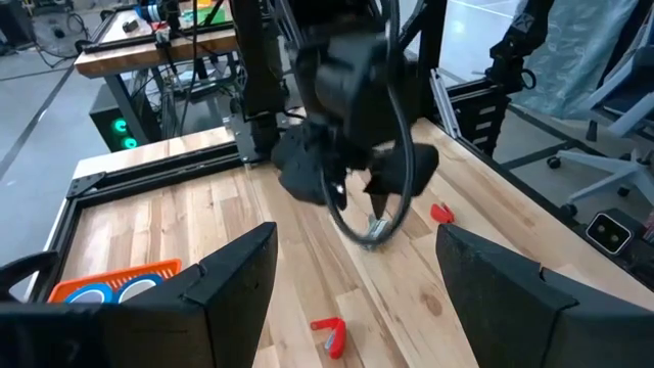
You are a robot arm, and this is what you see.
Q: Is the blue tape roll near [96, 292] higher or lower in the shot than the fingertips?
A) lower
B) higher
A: A
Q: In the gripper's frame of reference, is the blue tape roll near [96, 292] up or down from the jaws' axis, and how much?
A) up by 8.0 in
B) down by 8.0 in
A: B
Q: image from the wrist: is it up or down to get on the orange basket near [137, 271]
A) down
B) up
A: A
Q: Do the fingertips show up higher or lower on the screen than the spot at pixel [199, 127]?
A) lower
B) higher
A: A
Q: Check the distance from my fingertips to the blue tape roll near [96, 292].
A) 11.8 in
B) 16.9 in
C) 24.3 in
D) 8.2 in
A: B
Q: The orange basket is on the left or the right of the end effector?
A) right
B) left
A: B
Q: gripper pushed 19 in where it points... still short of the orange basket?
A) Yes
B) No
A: B
